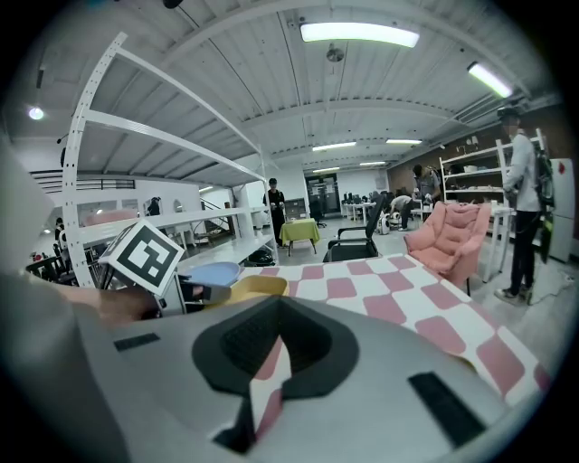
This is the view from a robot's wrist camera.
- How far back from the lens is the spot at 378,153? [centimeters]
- 406.8 centimeters
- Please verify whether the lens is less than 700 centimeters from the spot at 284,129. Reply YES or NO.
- YES
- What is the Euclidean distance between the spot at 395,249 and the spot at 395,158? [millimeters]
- 4243 millimeters
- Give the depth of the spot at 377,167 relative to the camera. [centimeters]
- 428.6 centimeters
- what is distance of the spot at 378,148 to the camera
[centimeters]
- 388.8 centimeters
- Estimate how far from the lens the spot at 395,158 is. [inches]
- 156.8 inches
